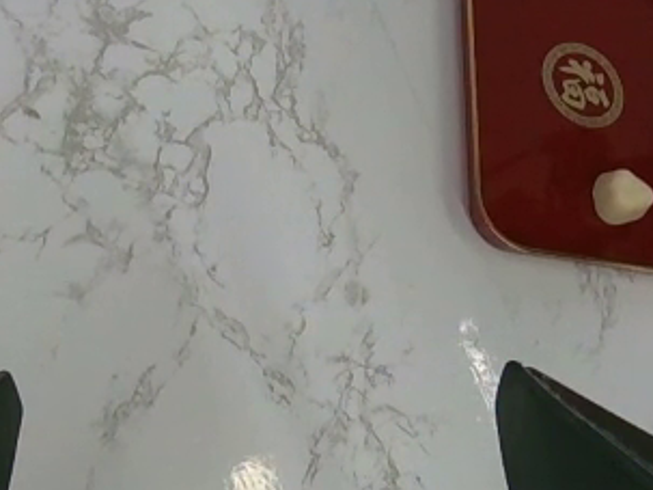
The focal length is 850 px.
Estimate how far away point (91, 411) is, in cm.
36.3
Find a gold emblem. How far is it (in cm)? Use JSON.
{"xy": [582, 83], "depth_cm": 49.5}
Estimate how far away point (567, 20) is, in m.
0.507
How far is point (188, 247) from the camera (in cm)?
39.7
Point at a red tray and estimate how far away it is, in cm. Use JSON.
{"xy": [587, 35], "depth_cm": 50.8}
